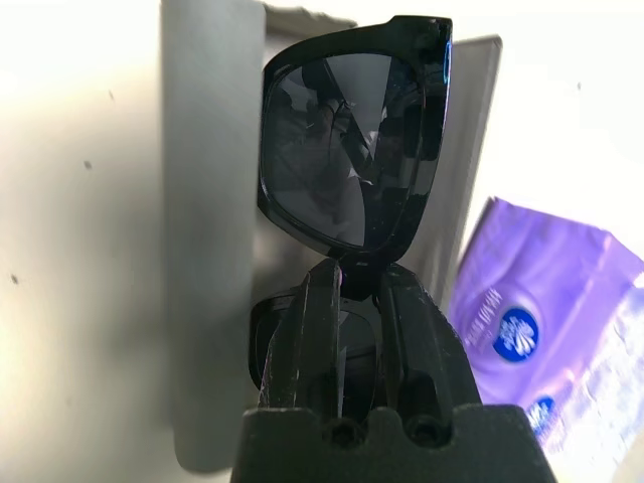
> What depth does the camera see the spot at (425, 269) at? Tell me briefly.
Its depth is about 14.2 centimetres.
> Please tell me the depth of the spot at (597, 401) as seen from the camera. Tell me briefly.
The spot at (597, 401) sits about 20.0 centimetres away.
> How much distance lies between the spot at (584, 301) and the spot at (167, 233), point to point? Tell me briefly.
Looks like 17.7 centimetres.
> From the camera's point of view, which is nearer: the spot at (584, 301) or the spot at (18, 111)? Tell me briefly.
The spot at (18, 111), it seems.
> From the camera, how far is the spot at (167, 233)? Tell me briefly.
Depth: 12.2 centimetres.
